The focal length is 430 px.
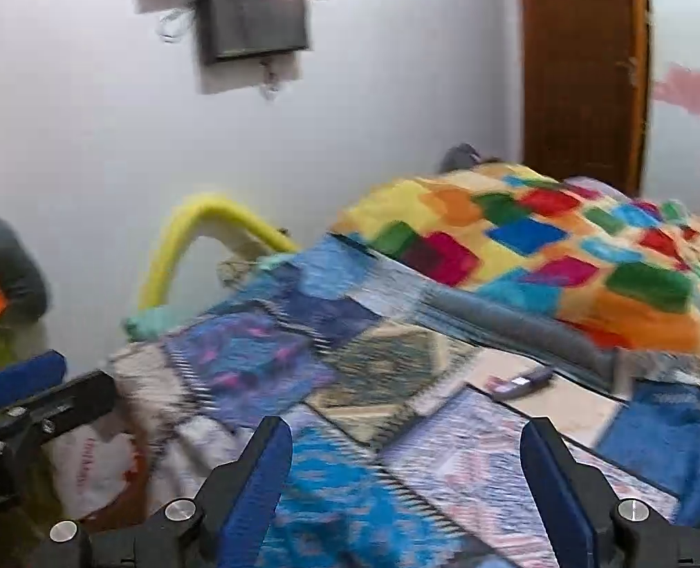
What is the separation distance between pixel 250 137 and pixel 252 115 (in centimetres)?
8.2

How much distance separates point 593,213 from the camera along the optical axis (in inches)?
37.15

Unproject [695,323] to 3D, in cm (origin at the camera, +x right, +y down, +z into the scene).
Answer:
(51.4, 4.8, 48.4)

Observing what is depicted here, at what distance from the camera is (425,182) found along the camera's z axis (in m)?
1.015

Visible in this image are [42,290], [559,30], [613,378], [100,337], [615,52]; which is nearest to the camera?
[613,378]

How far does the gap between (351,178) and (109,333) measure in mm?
1158

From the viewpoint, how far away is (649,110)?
156.7 cm

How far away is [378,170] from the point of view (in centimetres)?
192.6

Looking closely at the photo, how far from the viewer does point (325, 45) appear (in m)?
1.497

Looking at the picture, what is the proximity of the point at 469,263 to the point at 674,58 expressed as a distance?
5.620 feet

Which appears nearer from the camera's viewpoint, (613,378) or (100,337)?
(613,378)

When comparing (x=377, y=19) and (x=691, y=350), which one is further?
(x=377, y=19)

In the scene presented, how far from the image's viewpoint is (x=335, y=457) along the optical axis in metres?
0.465

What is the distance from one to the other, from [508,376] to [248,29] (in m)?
1.259

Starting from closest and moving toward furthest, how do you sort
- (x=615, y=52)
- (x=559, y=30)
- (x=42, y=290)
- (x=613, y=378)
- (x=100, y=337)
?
1. (x=613, y=378)
2. (x=42, y=290)
3. (x=100, y=337)
4. (x=615, y=52)
5. (x=559, y=30)

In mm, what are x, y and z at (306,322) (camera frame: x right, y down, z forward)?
(-73, 62, 699)

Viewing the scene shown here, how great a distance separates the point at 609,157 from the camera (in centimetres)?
232.6

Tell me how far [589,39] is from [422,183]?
2.148 metres

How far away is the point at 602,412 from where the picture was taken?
0.443 meters

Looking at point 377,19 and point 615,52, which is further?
point 615,52

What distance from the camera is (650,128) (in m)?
1.599

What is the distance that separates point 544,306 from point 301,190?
3.944 ft

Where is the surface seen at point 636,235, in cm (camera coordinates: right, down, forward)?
(67.7, -13.2, 85.2)
